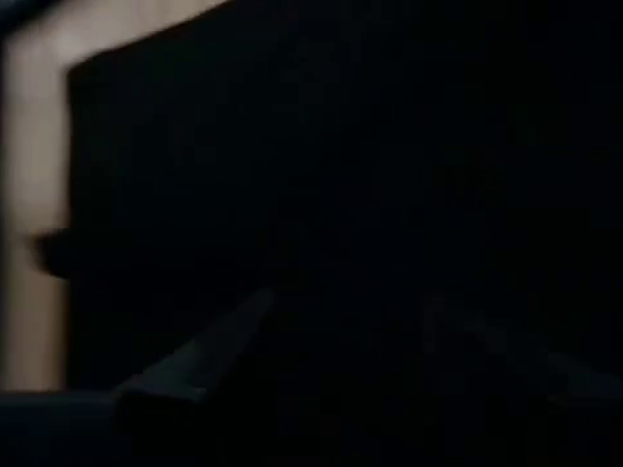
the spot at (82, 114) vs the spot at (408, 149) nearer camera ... the spot at (408, 149)
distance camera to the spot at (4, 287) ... 32.6 centimeters
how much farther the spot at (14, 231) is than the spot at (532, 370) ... 27.9 centimeters
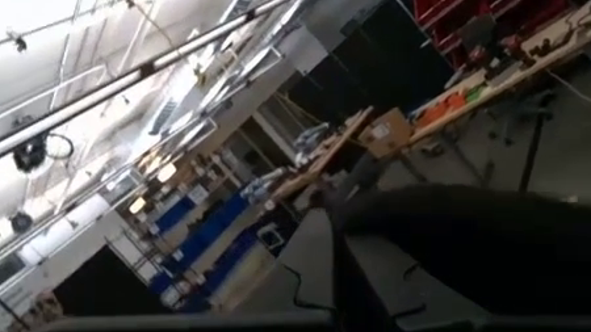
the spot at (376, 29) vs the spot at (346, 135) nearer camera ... the spot at (346, 135)
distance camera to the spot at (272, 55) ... 503.4 centimeters
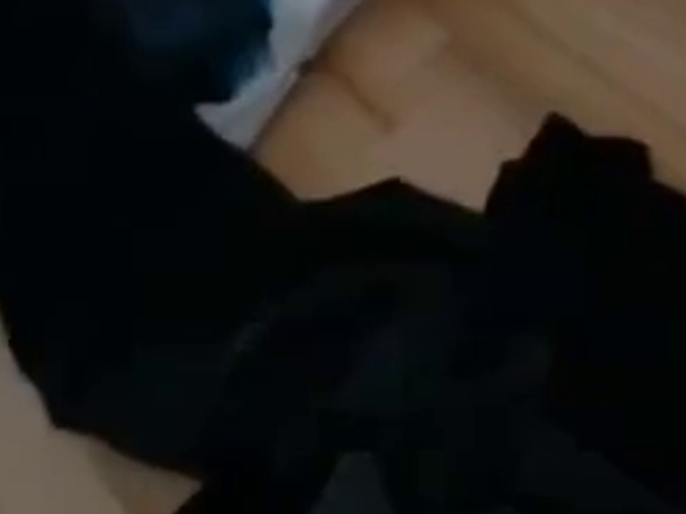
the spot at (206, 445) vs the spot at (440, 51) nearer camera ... the spot at (206, 445)
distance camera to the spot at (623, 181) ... 39.4 centimeters
